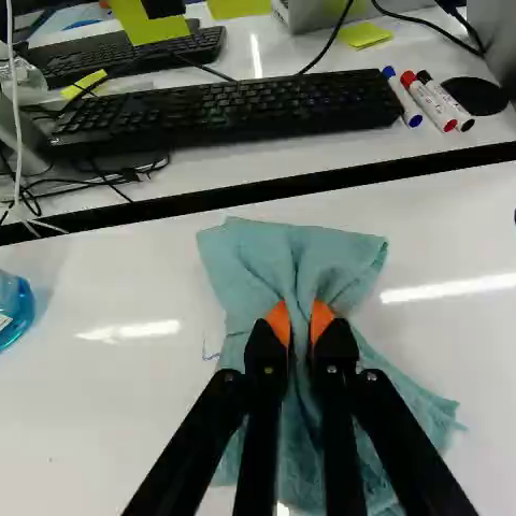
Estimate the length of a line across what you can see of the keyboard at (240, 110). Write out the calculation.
Physical span ≈ 42.7 cm
Edges: (53, 130), (396, 95)
Apparent span = √((396 − 53)² + (130 − 95)²) = 345 px
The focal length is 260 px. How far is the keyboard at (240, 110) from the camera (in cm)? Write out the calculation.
Distance = focal length × physical span / apparent span = 260 × 42.7 / 345 = 32.2 cm
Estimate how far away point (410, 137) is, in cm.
31.0
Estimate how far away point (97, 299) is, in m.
0.242
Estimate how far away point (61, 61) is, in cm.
45.6
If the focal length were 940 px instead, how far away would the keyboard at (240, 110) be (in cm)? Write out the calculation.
Distance = focal length × physical span / apparent span = 940 × 42.7 / 345 = 116.3 cm
